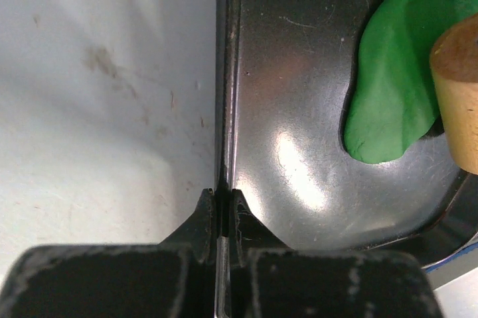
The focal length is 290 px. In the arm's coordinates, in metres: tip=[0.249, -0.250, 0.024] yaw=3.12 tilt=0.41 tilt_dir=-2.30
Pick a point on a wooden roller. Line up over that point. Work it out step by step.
Wooden roller: pixel (470, 50)
Going straight down, the gripper lands at: (216, 175)
Gap right in the picture ≈ 0.107 m
Gap up in the picture ≈ 0.069 m
Picture right, in the arm's axes = (cos(yaw), sin(yaw)) = (cos(3.12), sin(3.12)) = (-1.000, 0.022)
Picture up, in the arm's axes = (-sin(yaw), cos(yaw)) = (-0.022, -1.000)
Move = gap right × picture right + gap up × picture up = 0.107 × (-1.000, 0.022) + 0.069 × (-0.022, -1.000) = (-0.109, -0.067) m
Goal = tip + move = (0.249, -0.250) + (-0.109, -0.067) = (0.140, -0.317) m
Length of the move = √((-0.109)² + (-0.067)²) = 0.128 m
Already lined up (within 0.02 m)? 0.128 ≥ 0.02, so no
